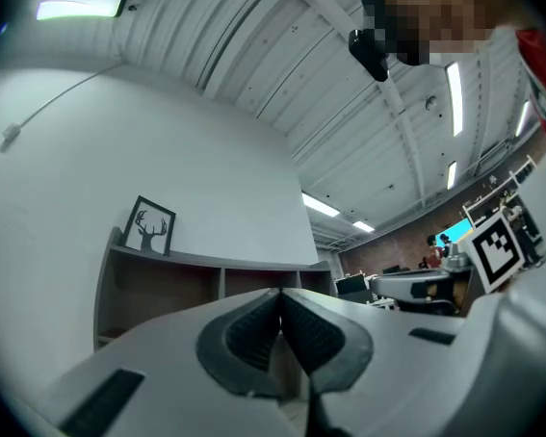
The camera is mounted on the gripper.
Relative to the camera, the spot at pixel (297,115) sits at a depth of 145.1 cm.
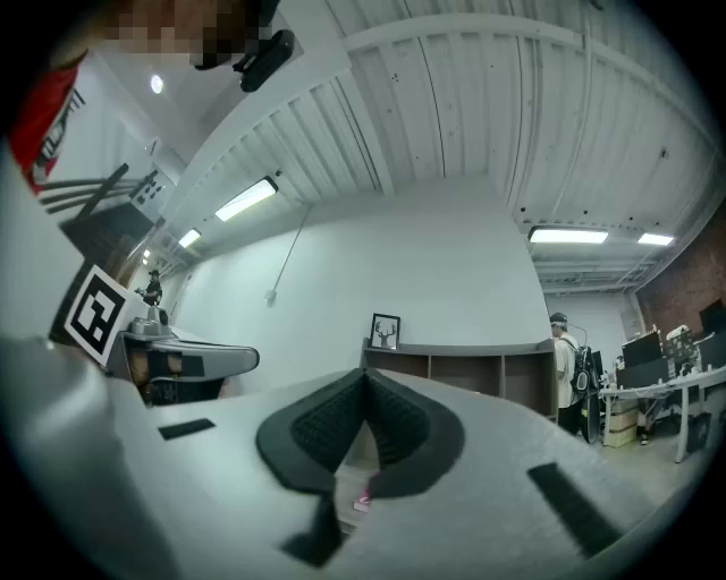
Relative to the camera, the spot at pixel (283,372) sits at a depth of 104.5 cm.
